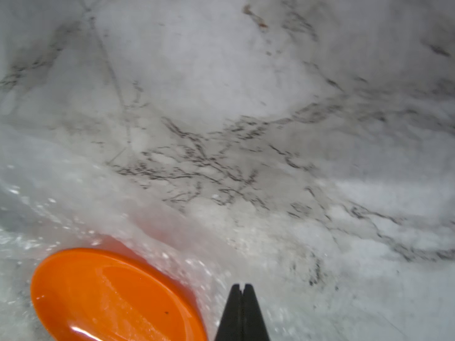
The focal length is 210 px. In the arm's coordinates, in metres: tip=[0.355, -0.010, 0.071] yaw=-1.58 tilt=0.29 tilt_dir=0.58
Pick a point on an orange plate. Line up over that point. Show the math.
Orange plate: pixel (113, 308)
Spot straight below the gripper: (258, 232)
Gap right in the picture: about -0.138 m
Gap up in the picture: about -0.085 m
Picture right, in the arm's axes = (cos(yaw), sin(yaw)) = (cos(-1.58), sin(-1.58)) = (-0.009, -1.000)
Picture up, in the arm's axes = (-sin(yaw), cos(yaw)) = (1.000, -0.009)
Move = gap right * picture right + gap up * picture up = -0.138 * (-0.009, -1.000) + (-0.085) * (1.000, -0.009) = (-0.084, 0.139) m
Target = tip + move = (0.355, -0.010) + (-0.084, 0.139) = (0.271, 0.129) m
Distance to move = sqrt((-0.084)^2 + 0.139^2) = 0.162 m
Already lined up (within 0.02 m)? 0.162 >= 0.02, so no
